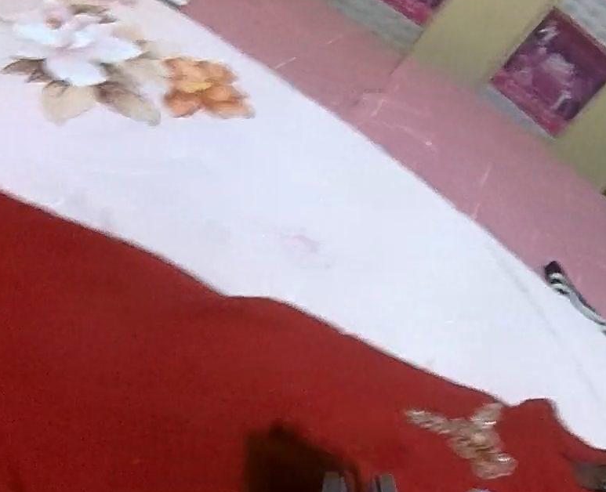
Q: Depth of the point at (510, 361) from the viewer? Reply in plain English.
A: 35 cm.
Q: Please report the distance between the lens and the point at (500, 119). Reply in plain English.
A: Somewhere near 174 cm.
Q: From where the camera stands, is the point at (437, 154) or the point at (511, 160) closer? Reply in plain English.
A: The point at (437, 154) sits closer.
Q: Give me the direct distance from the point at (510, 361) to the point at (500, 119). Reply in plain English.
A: Estimated: 155 cm.
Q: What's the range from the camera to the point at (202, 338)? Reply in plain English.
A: Looks like 22 cm.
